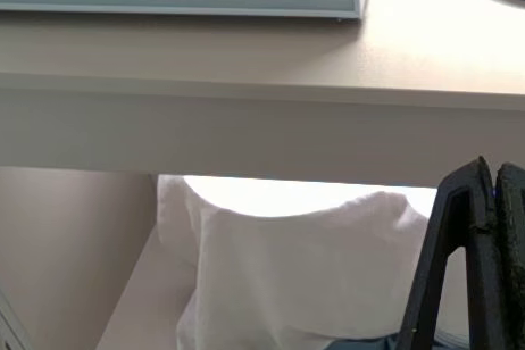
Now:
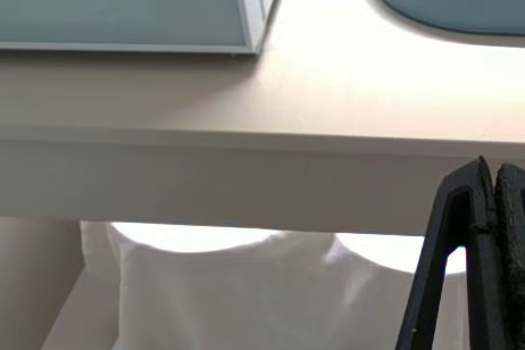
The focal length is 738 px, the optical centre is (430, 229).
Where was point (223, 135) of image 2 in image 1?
[332, 90]
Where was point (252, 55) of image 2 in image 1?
[357, 19]
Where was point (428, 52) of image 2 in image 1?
[512, 20]
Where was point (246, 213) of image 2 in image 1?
[347, 166]
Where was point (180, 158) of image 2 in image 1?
[293, 113]
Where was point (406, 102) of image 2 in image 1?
[502, 63]
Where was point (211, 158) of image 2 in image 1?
[323, 113]
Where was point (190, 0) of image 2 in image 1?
out of view
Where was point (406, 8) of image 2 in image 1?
out of view
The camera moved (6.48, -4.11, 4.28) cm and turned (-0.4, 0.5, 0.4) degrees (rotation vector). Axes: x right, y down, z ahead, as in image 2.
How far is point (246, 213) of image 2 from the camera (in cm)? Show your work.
In image 1: (347, 166)
Lens distortion: small
Without the rotation = (347, 166) rotated by (0.4, -0.5, -0.4) degrees = (340, 161)
Shift in x = 340 - 246 = 94 px
Pixels from centre = 340 - 430 = -90 px
Depth = (focal length × move right - pixels from centre × move ahead) / shift = (738 × 6.48 - (-90) × 4.28) / 94 = (4782.24 - (-385.2)) / 94 = 5167.44 / 94 = 55.0 cm
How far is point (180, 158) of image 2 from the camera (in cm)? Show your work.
In image 1: (293, 113)
Lens distortion: small
Without the rotation = (293, 113) rotated by (0.4, -0.5, -0.4) degrees = (285, 109)
Shift in x = 285 - 180 = 105 px
Pixels from centre = 285 - 430 = -145 px
Depth = (focal length × move right - pixels from centre × move ahead) / shift = (738 × 6.48 - (-145) × 4.28) / 105 = (4782.24 - (-620.6)) / 105 = 5402.84 / 105 = 51.5 cm
